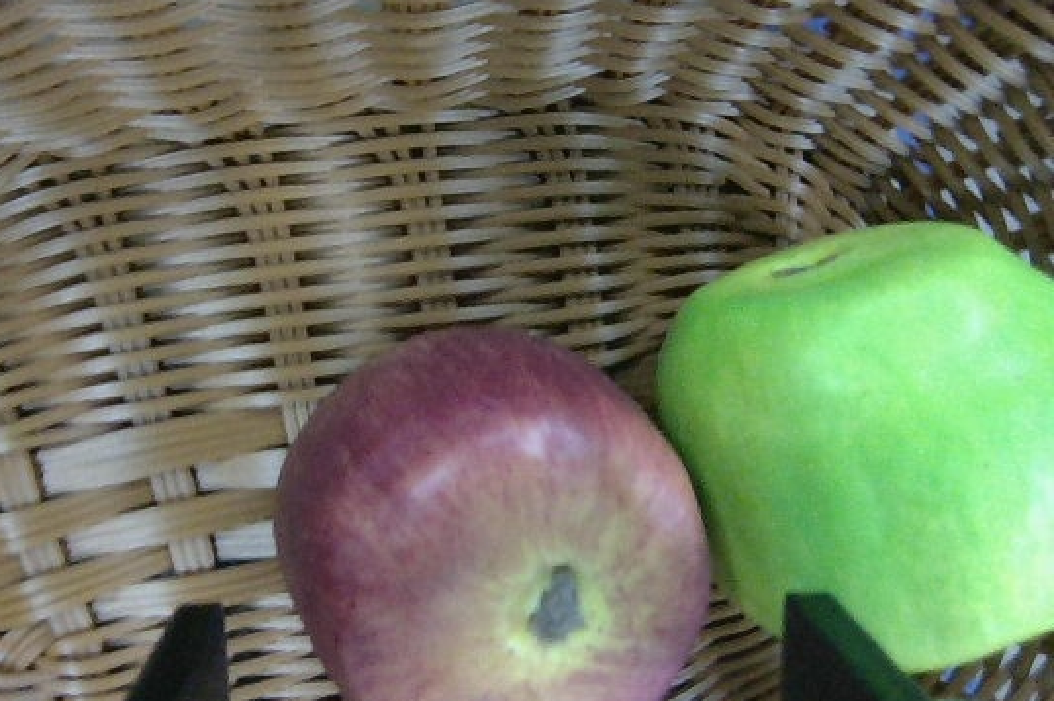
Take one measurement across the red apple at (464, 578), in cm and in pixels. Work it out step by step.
True span: about 6.8 cm
Endpoints: (347, 696), (635, 408)
Span in the image = sqrt((635 - 347)^2 + (696 - 408)^2) = 407 px
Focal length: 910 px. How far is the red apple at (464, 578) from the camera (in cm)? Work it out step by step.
Depth = focal length * true span / span in the image = 910 * 6.8 / 407 = 15.2 cm
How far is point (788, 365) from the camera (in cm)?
16.1
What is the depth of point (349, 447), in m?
0.15
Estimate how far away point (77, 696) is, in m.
0.20
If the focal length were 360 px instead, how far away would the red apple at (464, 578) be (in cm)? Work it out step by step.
Depth = focal length * true span / span in the image = 360 * 6.8 / 407 = 6.0 cm
